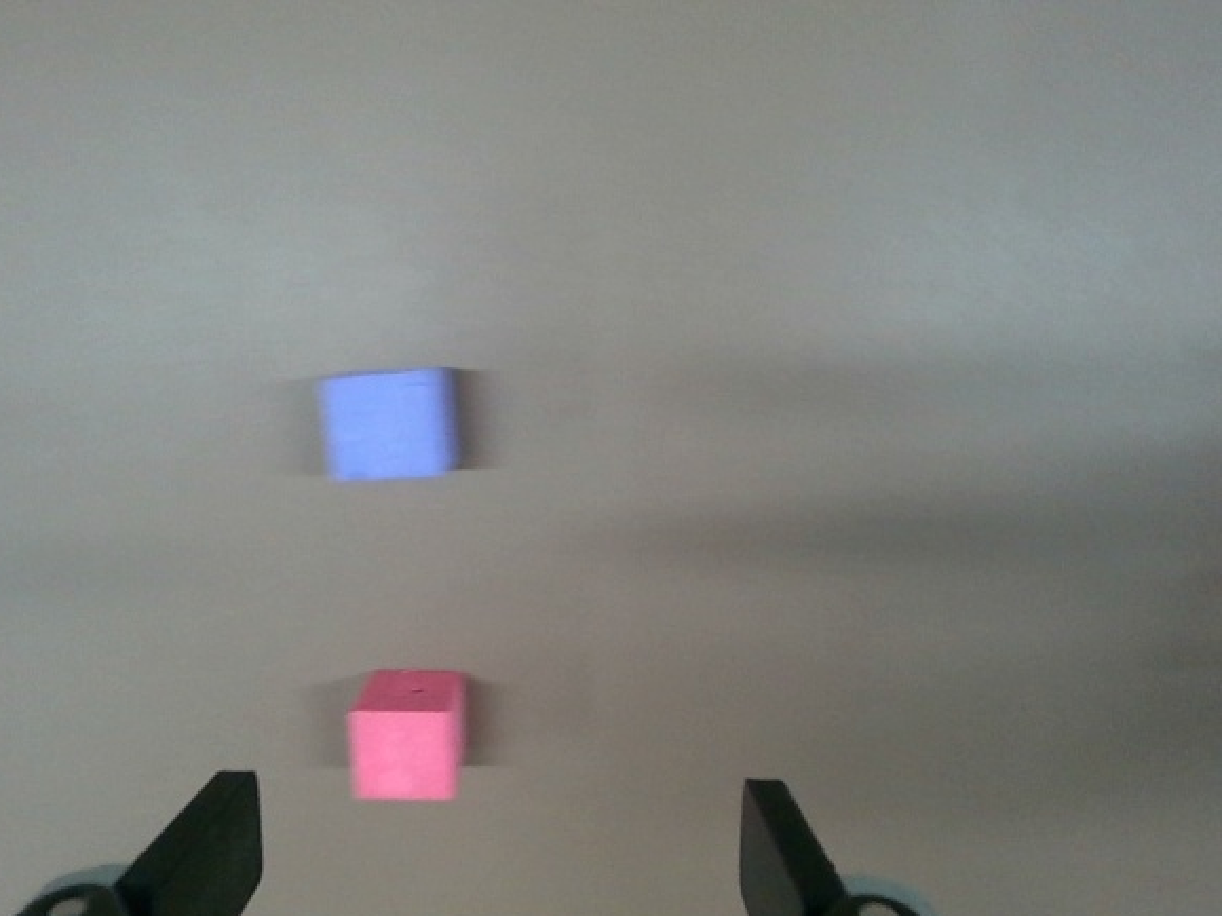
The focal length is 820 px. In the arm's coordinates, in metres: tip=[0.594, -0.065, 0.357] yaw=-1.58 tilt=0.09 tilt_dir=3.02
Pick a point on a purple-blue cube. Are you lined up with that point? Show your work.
Purple-blue cube: pixel (389, 423)
Where the gripper would land: (543, 510)
Gap right in the image ≈ -0.082 m
Gap up in the image ≈ 0.061 m
Image right, in the arm's axes = (cos(yaw), sin(yaw)) = (cos(-1.58), sin(-1.58)) = (-0.009, -1.000)
Image up, in the arm's axes = (-sin(yaw), cos(yaw)) = (1.000, -0.009)
Move = gap right × image right + gap up × image up = -0.082 × (-0.009, -1.000) + 0.061 × (1.000, -0.009) = (0.062, 0.081) m
New position = tip + move = (0.594, -0.065) + (0.062, 0.081) = (0.656, 0.016) m
Length of the move = √(0.062² + 0.081²) = 0.102 m
Lined up (within 0.02 m)? 0.102 ≥ 0.02, so no
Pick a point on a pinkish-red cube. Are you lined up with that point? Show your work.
Pinkish-red cube: pixel (408, 716)
Where the gripper would land: (543, 510)
Gap right in the image ≈ -0.082 m
Gap up in the image ≈ -0.115 m
Image right, in the arm's axes = (cos(yaw), sin(yaw)) = (cos(-1.58), sin(-1.58)) = (-0.009, -1.000)
Image up, in the arm's axes = (-sin(yaw), cos(yaw)) = (1.000, -0.009)
Move = gap right × image right + gap up × image up = -0.082 × (-0.009, -1.000) + (-0.115) × (1.000, -0.009) = (-0.114, 0.083) m
New position = tip + move = (0.594, -0.065) + (-0.114, 0.083) = (0.480, 0.018) m
Length of the move = √((-0.114)² + 0.083²) = 0.141 m
Lined up (within 0.02 m)? 0.141 ≥ 0.02, so no
